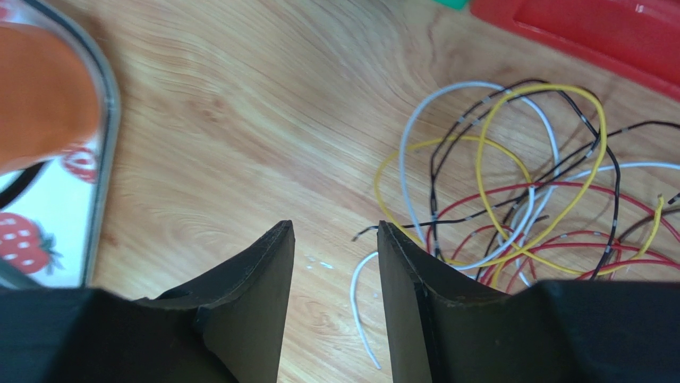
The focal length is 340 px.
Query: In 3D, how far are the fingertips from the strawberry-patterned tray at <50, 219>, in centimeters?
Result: 29.9 centimeters
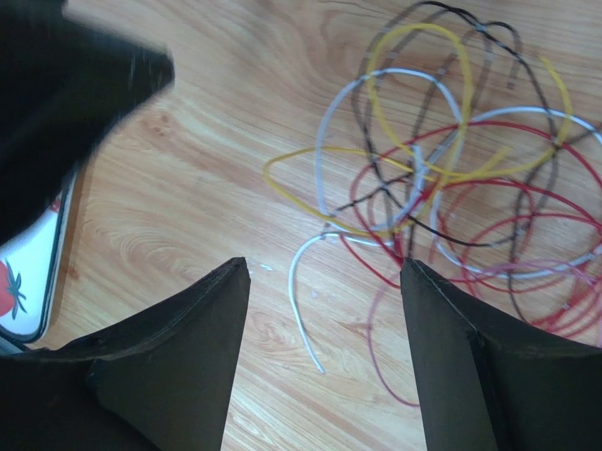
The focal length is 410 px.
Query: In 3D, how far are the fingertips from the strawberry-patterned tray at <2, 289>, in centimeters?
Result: 40.0 centimeters
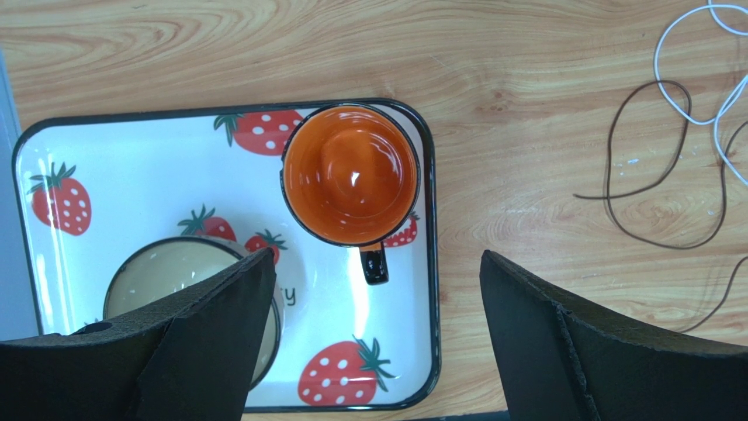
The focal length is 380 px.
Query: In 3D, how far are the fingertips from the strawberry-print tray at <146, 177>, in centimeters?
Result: 27.5 centimeters
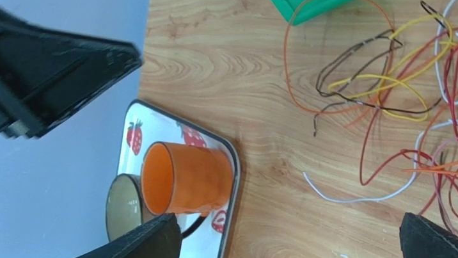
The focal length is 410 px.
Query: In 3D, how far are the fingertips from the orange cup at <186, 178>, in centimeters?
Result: 34.6 centimeters
